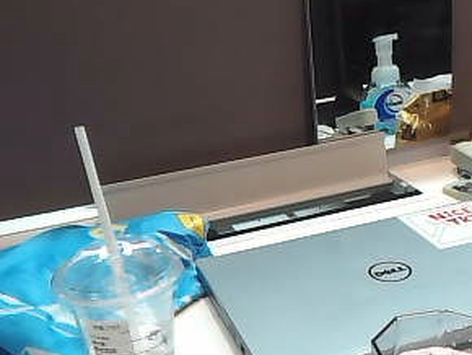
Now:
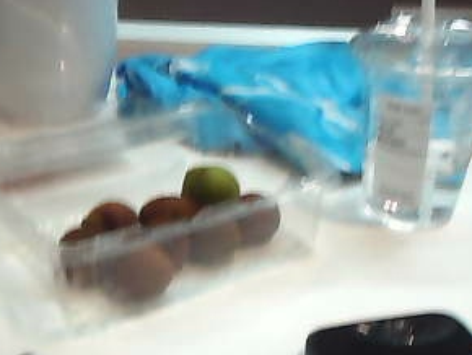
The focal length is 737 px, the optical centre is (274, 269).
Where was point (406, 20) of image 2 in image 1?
[94, 249]
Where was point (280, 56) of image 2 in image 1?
[6, 262]
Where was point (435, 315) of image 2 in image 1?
out of view
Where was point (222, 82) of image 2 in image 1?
out of view
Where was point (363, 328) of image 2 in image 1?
out of view
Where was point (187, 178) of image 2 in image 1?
out of view
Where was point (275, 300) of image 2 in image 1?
out of view
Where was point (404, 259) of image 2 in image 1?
out of view
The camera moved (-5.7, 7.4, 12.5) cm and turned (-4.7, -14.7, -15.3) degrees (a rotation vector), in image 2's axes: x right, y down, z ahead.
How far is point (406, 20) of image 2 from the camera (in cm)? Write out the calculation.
In image 1: (94, 249)
Lens distortion: small
Corrected for the turn = (94, 249) rotated by (4.7, 14.7, 15.3) degrees = (303, 169)
Parallax in y = 169 - 20 = 149 px
Pixels from centre = 169 - 269 = -100 px
Depth = (focal length * move down - pixels from centre * move ahead) / parallax = (737 * 7.4 - (-100) * 12.5) / 149 = (5453.8 - (-1250)) / 149 = 6703.8 / 149 = 45.0 cm
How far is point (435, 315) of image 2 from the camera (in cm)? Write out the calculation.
In image 1: out of view, so can't triangulate
Estimated depth ≈ 36.5 cm
